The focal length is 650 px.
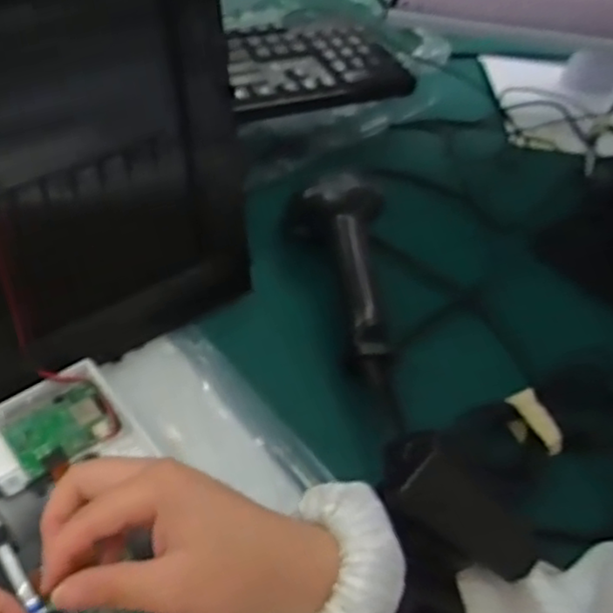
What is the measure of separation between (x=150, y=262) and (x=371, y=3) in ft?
1.424

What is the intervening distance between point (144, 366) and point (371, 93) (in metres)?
0.323

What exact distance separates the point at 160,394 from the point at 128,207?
123mm

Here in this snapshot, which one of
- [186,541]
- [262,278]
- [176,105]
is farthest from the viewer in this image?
[262,278]

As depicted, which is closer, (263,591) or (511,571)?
(263,591)

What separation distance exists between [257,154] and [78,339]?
0.259 meters

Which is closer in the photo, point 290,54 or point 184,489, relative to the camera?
point 184,489

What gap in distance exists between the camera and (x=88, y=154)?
351 millimetres

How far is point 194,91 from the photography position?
390 mm

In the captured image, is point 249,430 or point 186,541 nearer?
point 186,541

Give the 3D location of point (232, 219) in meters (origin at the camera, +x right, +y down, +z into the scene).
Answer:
(-0.054, -0.061, 0.446)

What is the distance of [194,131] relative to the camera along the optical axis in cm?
39.9

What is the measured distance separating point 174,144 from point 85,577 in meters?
0.256

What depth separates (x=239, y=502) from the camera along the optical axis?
271 mm

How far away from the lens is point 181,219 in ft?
1.369

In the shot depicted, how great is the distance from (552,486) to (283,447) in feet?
0.543

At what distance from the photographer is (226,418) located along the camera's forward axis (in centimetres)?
41.7

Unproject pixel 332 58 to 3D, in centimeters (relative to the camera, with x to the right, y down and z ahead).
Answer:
(1.7, -21.6, 57.9)

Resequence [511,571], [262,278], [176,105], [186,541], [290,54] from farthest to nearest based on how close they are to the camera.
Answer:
[290,54] > [262,278] > [176,105] > [511,571] > [186,541]

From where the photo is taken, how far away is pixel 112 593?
247 millimetres

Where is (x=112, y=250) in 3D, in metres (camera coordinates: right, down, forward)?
(-0.122, -0.035, 0.388)

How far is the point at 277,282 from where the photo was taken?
18.81 inches

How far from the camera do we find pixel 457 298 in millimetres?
534
